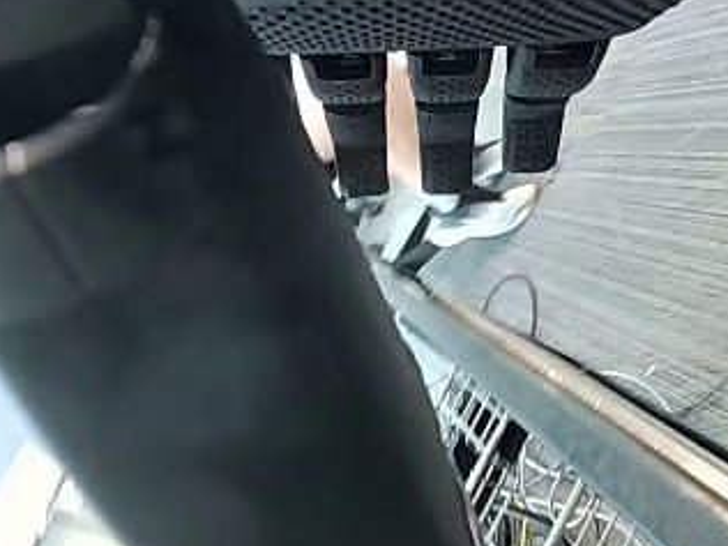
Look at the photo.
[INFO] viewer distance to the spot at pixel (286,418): 0.061 m
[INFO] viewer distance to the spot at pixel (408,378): 0.069 m
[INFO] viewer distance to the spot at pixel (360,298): 0.064 m
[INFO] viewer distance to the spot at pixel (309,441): 0.062 m
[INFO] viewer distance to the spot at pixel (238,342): 0.058 m
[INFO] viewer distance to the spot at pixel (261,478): 0.063 m
